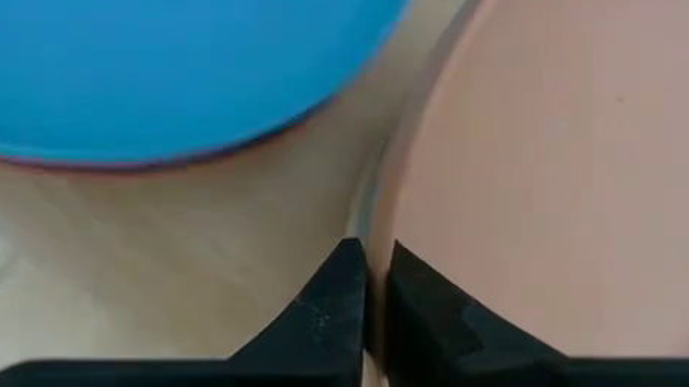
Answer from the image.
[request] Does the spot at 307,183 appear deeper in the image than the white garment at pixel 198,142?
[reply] No white garment in this image
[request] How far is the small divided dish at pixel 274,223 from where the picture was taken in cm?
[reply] Not in this picture
[request] For this image, determine the depth of the terracotta plate at pixel 570,157. Answer in cm.
[reply] Approx. 12.9 centimeters
